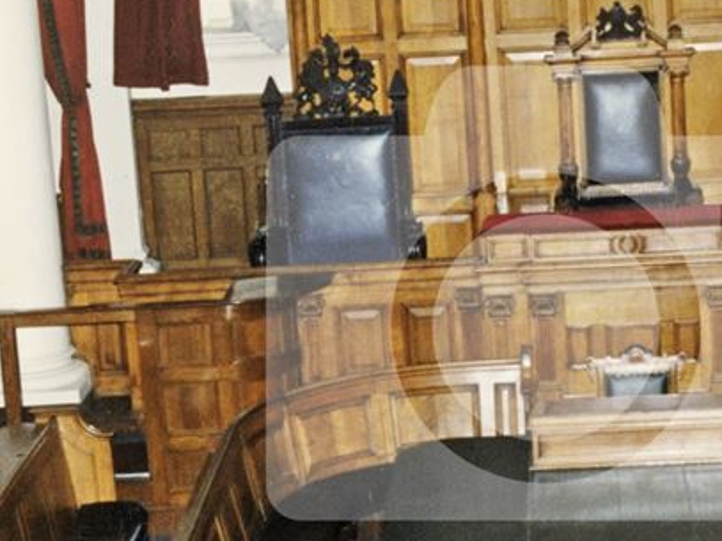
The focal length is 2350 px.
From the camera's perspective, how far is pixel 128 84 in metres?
15.2

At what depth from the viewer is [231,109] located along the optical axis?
606 inches

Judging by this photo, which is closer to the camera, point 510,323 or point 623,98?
point 510,323

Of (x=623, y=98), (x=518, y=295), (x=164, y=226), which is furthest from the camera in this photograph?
(x=164, y=226)

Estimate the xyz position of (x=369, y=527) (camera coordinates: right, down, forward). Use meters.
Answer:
(0.04, 1.14, 10.44)

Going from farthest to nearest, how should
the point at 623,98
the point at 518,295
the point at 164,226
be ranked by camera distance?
the point at 164,226 > the point at 623,98 > the point at 518,295

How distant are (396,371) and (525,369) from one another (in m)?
0.58

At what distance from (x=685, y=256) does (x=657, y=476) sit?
6.96 ft

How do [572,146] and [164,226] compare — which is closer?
[572,146]

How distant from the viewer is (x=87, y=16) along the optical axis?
15411mm

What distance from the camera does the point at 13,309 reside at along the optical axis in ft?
39.4

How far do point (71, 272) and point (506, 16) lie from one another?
9.89 feet

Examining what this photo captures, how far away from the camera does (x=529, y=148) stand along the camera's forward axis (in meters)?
13.6

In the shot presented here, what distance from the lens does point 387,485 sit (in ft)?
32.9

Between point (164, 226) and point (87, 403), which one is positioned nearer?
point (87, 403)

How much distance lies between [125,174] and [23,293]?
131 inches

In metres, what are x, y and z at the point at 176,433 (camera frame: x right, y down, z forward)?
(-0.84, 0.75, 10.81)

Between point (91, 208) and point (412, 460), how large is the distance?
5.05 metres

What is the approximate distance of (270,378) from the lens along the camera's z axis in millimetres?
10374

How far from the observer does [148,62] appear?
598 inches

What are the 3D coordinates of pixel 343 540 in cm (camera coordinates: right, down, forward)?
(-8, 118, 1031)

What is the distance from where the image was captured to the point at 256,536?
9559 millimetres

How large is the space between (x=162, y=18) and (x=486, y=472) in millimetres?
6359
